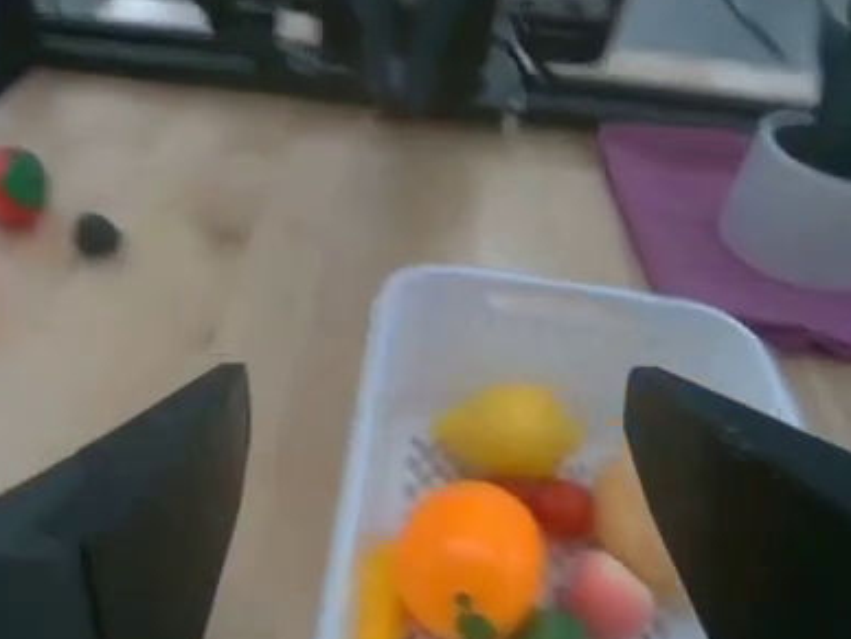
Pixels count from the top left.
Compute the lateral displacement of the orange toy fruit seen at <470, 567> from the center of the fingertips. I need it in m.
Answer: 0.027 meters to the right
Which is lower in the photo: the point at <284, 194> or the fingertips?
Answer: the fingertips
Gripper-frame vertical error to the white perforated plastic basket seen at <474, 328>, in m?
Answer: 0.068 meters down
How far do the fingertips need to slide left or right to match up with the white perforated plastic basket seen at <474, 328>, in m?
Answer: 0.039 meters to the right
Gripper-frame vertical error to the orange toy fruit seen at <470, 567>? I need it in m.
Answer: 0.117 meters down
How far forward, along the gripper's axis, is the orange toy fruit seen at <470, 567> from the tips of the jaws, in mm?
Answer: approximately 97 millimeters
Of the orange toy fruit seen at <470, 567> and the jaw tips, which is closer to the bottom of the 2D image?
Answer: the orange toy fruit seen at <470, 567>
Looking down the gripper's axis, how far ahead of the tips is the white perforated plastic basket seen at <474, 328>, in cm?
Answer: approximately 18.6 centimeters
